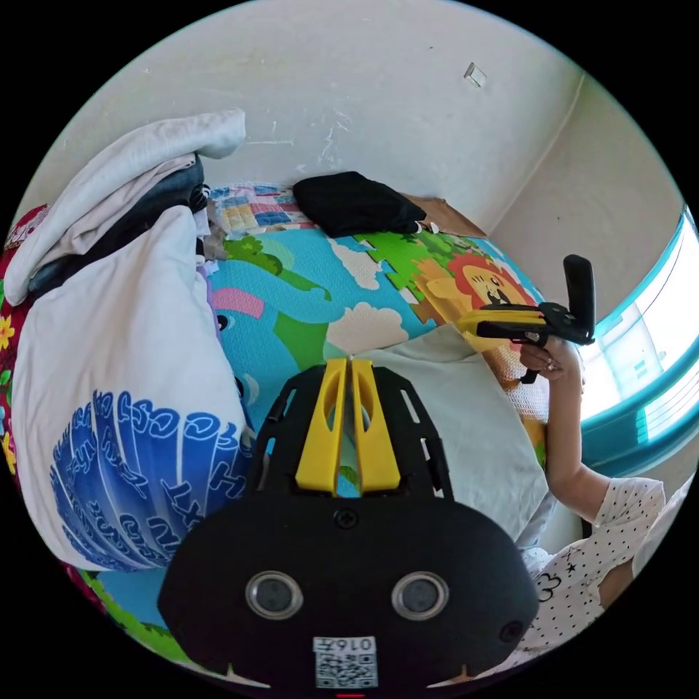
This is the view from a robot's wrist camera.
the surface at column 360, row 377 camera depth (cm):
10.9
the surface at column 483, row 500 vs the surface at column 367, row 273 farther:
surface at column 367, row 273
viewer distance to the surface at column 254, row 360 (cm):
27.2
